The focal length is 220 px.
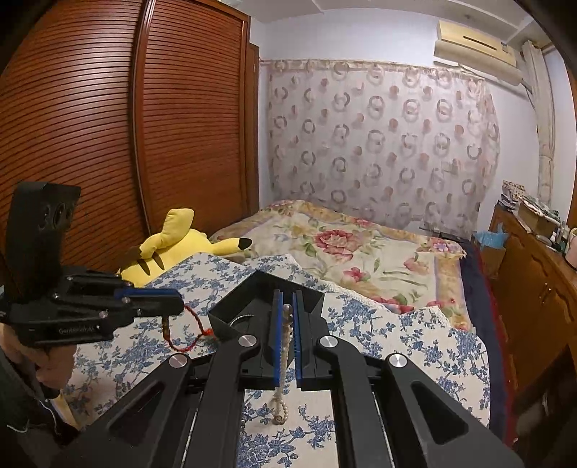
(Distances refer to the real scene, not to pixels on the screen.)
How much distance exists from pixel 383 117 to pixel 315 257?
1.505 meters

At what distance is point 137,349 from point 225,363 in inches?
13.18

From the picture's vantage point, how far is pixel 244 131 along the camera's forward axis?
1.243 meters

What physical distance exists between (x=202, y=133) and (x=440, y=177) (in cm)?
189.2

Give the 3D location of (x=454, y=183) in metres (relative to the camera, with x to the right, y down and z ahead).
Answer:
(1.486, -0.534, 1.511)

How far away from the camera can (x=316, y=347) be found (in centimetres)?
7.7

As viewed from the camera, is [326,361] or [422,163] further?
[422,163]

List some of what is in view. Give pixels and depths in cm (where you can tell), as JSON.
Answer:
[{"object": "cream bead necklace", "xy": [285, 356]}, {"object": "blue floral cloth", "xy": [397, 335], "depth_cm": 31.4}, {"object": "red bracelet", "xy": [188, 335]}]

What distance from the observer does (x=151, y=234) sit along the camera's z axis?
34.18 inches

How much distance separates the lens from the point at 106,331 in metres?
0.098

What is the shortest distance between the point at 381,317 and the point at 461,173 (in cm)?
190.3

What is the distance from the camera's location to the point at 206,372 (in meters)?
0.065

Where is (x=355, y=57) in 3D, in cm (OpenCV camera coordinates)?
(63.5, -172.1, 144.9)

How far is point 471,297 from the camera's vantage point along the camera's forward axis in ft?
2.375

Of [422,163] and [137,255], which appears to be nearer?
[137,255]

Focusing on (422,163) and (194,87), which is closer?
(194,87)

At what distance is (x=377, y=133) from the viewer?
1.702m

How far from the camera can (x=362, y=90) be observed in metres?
1.580
